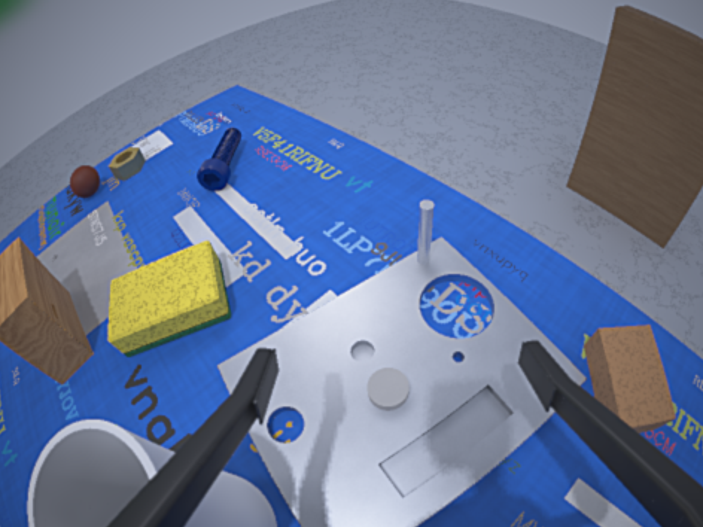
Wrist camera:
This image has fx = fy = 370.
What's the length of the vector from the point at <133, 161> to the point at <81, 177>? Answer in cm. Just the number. 7
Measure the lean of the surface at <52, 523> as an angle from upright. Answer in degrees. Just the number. 0
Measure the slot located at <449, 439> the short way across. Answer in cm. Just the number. 2
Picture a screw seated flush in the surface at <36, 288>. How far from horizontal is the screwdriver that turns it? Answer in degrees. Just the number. 0
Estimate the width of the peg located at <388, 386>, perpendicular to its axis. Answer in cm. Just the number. 2
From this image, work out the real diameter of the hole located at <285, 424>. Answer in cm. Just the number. 2
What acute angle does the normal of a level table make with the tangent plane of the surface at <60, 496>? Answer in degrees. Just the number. 0
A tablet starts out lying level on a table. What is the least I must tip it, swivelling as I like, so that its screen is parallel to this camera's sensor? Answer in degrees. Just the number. 39
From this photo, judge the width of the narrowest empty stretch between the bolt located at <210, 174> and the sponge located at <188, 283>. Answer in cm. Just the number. 9
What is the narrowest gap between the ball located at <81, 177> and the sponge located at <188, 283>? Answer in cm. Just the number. 19
